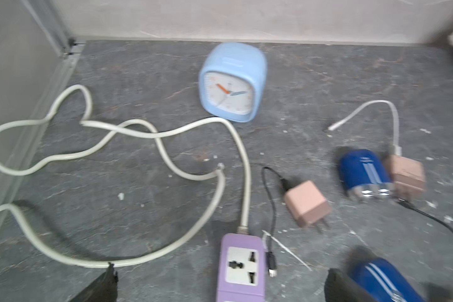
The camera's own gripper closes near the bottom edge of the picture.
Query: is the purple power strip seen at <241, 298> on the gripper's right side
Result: Yes
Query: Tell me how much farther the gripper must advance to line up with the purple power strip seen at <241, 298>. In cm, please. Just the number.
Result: 7.3
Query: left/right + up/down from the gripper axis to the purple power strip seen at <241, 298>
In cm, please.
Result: right: 2.2, down: 12.3
